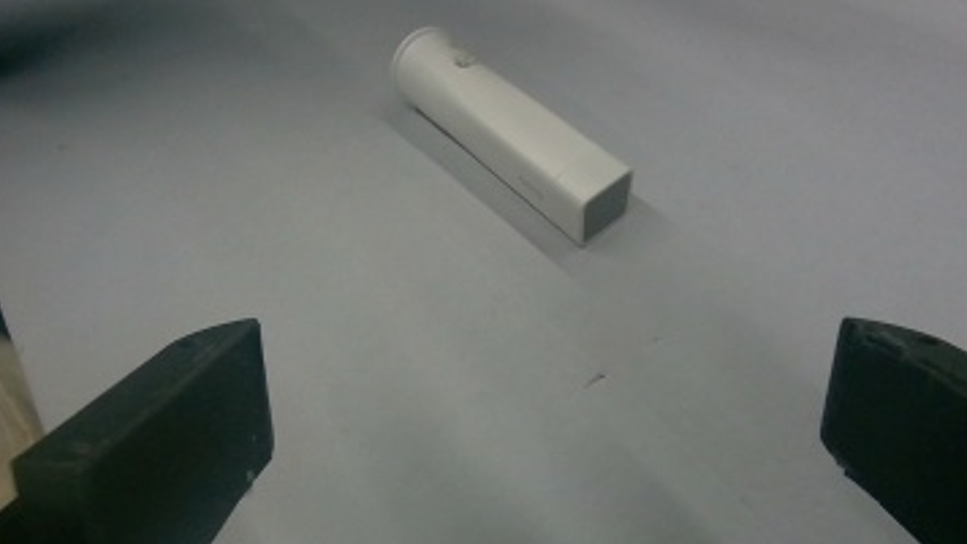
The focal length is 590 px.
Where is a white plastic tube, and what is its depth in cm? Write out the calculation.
Position in the image: (563, 175)
Opposite edges: (484, 161), (534, 100)
Size in pixels = √((534 - 484)² + (161 - 100)²) = 79 px
True size ≈ 2.3 cm
Depth = focal length × true size / size in pixels = 590 × 2.3 / 79 = 17.2 cm
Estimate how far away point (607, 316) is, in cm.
15.6
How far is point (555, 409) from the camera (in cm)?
14.4
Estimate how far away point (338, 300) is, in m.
0.17
